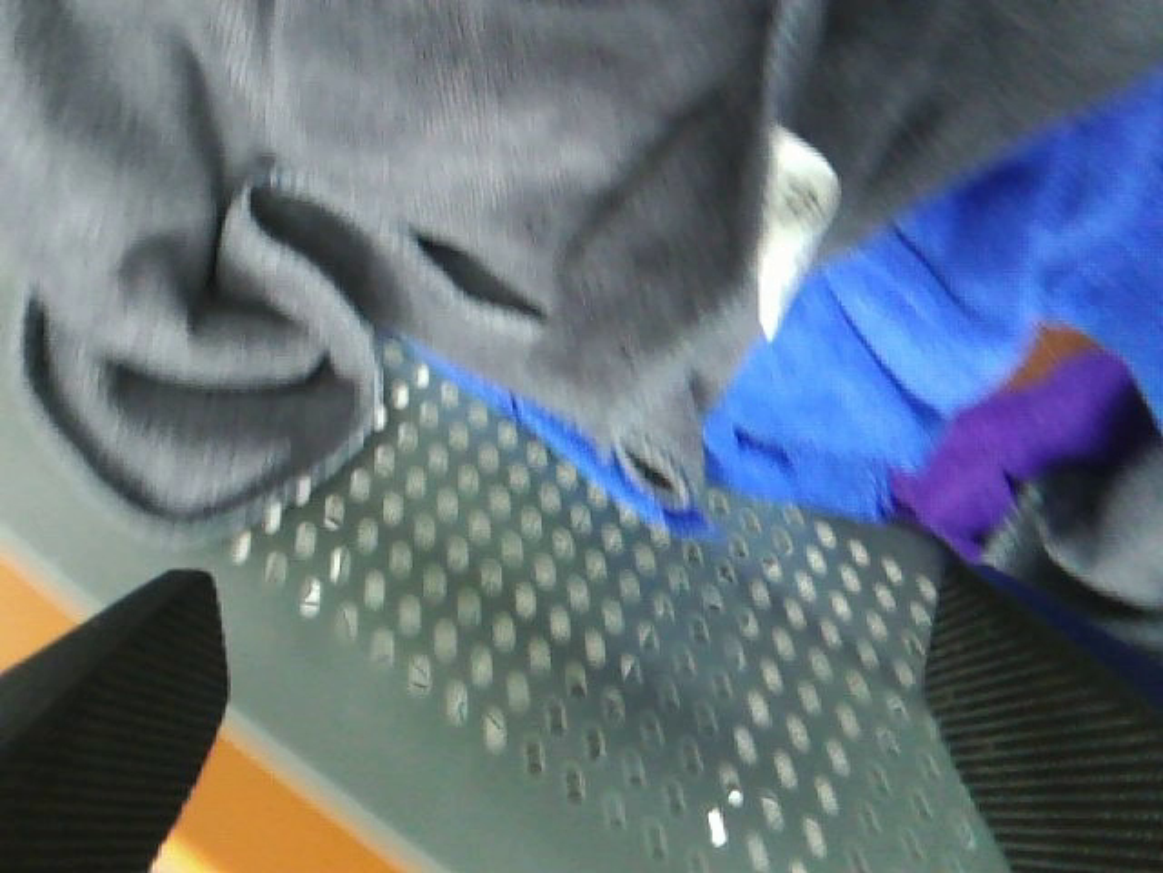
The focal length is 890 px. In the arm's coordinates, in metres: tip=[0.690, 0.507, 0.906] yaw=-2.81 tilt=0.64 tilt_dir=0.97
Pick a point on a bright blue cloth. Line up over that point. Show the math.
Bright blue cloth: at (909, 364)
Where the gripper would land: (825, 274)
Error right in the picture: about 0.022 m
Error up in the picture: about -0.018 m
Picture right, in the arm's axes = (cos(yaw), sin(yaw)) = (cos(-2.81), sin(-2.81)) = (-0.946, -0.326)
Picture up, in the arm's axes = (-sin(yaw), cos(yaw)) = (0.326, -0.946)
Move = error right * picture right + error up * picture up = 0.022 * (-0.946, -0.326) + (-0.018) * (0.326, -0.946) = (-0.027, 0.010) m
New position = tip + move = (0.690, 0.507) + (-0.027, 0.010) = (0.663, 0.517) m
Length of the move = sqrt((-0.027)^2 + 0.010^2) = 0.029 m
Lined up before the move (within 0.02 m)? 0.029 >= 0.02, so no
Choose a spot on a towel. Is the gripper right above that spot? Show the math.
Towel: at (457, 202)
Where the gripper would land: (825, 274)
Error right in the picture: about -0.078 m
Error up in the picture: about 0.003 m
Picture right, in the arm's axes = (cos(yaw), sin(yaw)) = (cos(-2.81), sin(-2.81)) = (-0.946, -0.326)
Picture up, in the arm's axes = (-sin(yaw), cos(yaw)) = (0.326, -0.946)
Move = error right * picture right + error up * picture up = -0.078 * (-0.946, -0.326) + 0.003 * (0.326, -0.946) = (0.075, 0.023) m
New position = tip + move = (0.690, 0.507) + (0.075, 0.023) = (0.765, 0.530) m
Length of the move = sqrt(0.075^2 + 0.023^2) = 0.078 m
Lined up (within 0.02 m)? 0.078 >= 0.02, so no
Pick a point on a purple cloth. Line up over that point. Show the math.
Purple cloth: at (1018, 446)
Where the gripper would land: (825, 274)
Error right in the picture: about 0.051 m
Error up in the picture: about -0.055 m
Picture right, in the arm's axes = (cos(yaw), sin(yaw)) = (cos(-2.81), sin(-2.81)) = (-0.946, -0.326)
Picture up, in the arm's axes = (-sin(yaw), cos(yaw)) = (0.326, -0.946)
Move = error right * picture right + error up * picture up = 0.051 * (-0.946, -0.326) + (-0.055) * (0.326, -0.946) = (-0.066, 0.035) m
New position = tip + move = (0.690, 0.507) + (-0.066, 0.035) = (0.624, 0.542) m
Length of the move = sqrt((-0.066)^2 + 0.035^2) = 0.075 m
Lined up before the move (within 0.02 m)? 0.075 >= 0.02, so no
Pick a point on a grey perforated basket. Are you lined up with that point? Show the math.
Grey perforated basket: at (600, 637)
Where the gripper would land: (825, 274)
Error right in the picture: about -0.021 m
Error up in the picture: about -0.087 m
Picture right, in the arm's axes = (cos(yaw), sin(yaw)) = (cos(-2.81), sin(-2.81)) = (-0.946, -0.326)
Picture up, in the arm's axes = (-sin(yaw), cos(yaw)) = (0.326, -0.946)
Move = error right * picture right + error up * picture up = -0.021 * (-0.946, -0.326) + (-0.087) * (0.326, -0.946) = (-0.008, 0.089) m
New position = tip + move = (0.690, 0.507) + (-0.008, 0.089) = (0.682, 0.596) m
Length of the move = sqrt((-0.008)^2 + 0.089^2) = 0.089 m
Lined up (within 0.02 m)? 0.089 >= 0.02, so no
